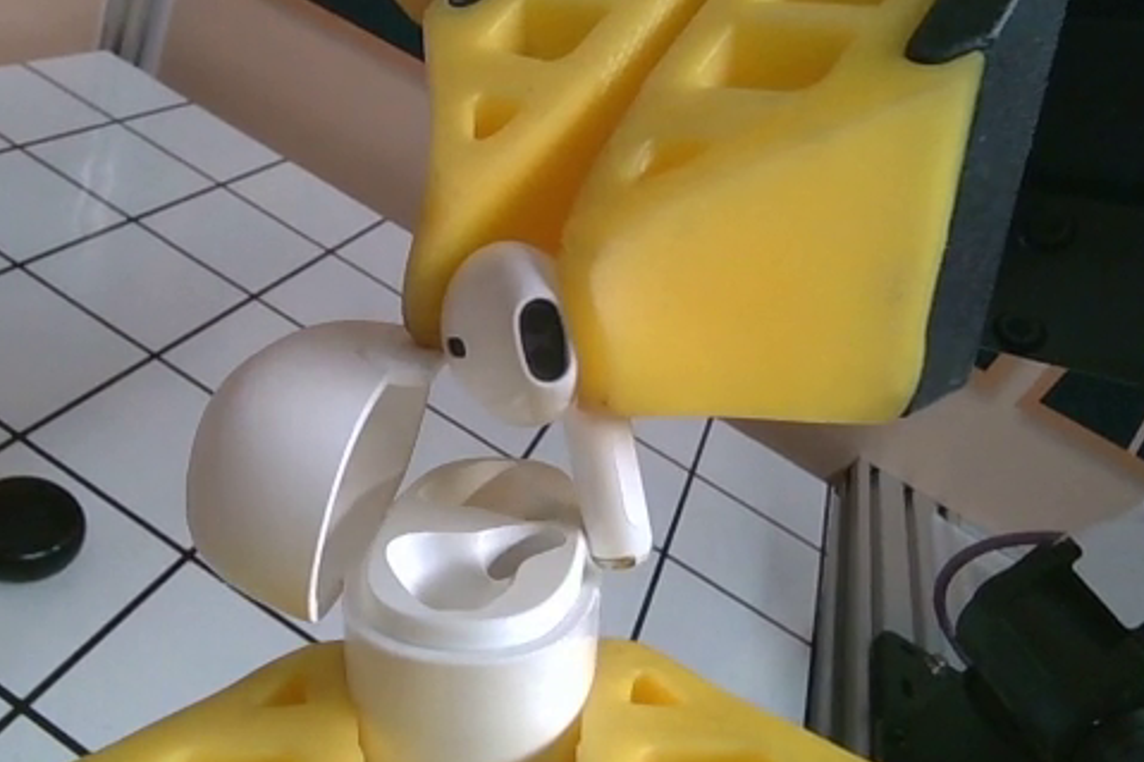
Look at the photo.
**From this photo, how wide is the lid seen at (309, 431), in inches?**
0.7 inches.

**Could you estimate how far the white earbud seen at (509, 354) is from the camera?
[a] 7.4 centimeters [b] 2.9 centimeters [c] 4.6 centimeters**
a

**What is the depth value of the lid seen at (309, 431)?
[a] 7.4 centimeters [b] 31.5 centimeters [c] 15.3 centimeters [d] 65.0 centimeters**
a

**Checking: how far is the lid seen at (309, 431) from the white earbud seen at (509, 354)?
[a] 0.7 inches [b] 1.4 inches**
a

